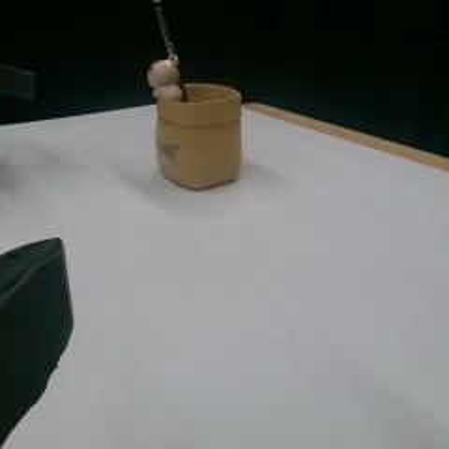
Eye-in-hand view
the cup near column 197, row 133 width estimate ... 3.0 inches.
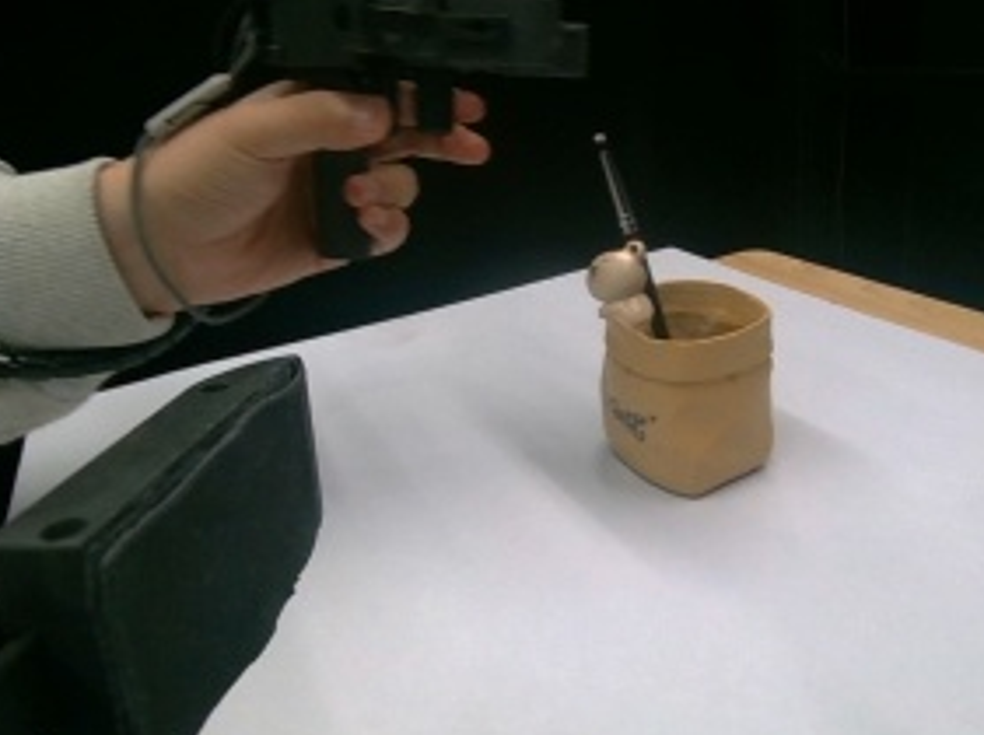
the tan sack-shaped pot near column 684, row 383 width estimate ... 2.9 inches.
